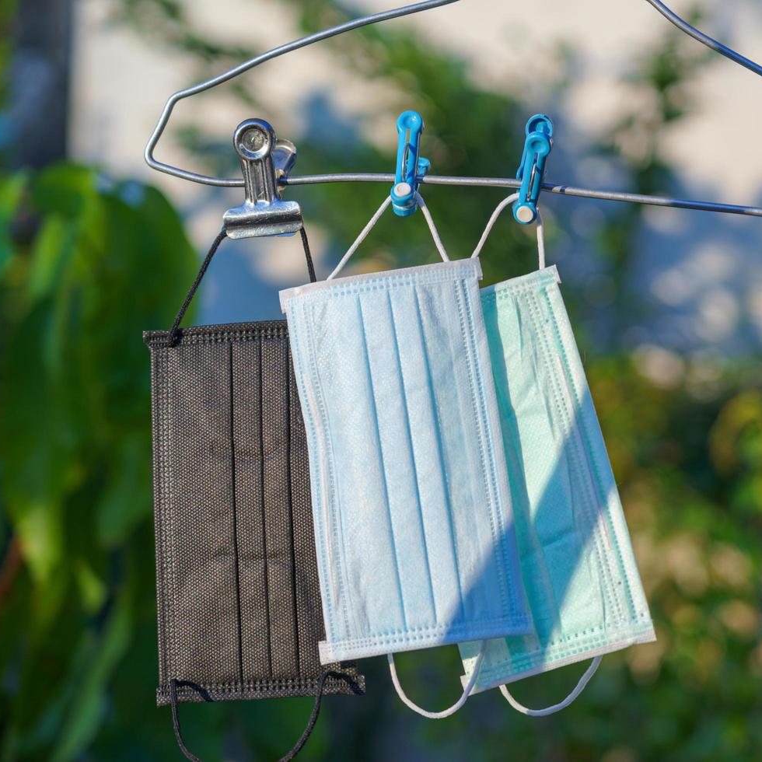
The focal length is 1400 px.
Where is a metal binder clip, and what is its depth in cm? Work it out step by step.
Location: (263, 184)
Opposite edges: (261, 119), (264, 234)
Size in pixels = sqrt((264 - 261)^2 + (234 - 119)^2) = 115 px
True size ≈ 5.6 cm
Distance = focal length * true size / size in pixels = 1400 * 5.6 / 115 = 68.2 cm
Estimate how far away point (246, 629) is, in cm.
70.0
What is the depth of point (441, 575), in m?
0.67
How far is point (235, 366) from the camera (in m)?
0.70
